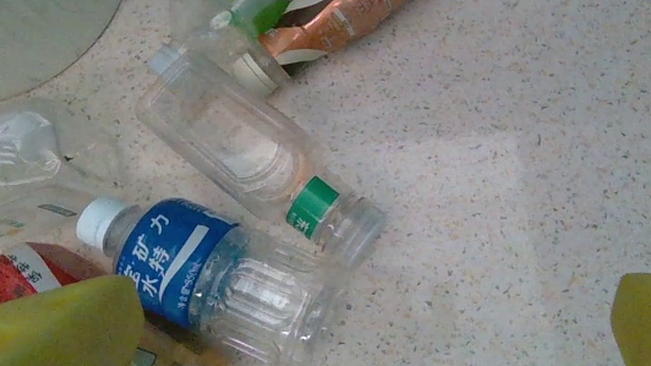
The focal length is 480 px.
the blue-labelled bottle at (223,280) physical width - 59 millimeters
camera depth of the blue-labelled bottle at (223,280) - 251 millimeters
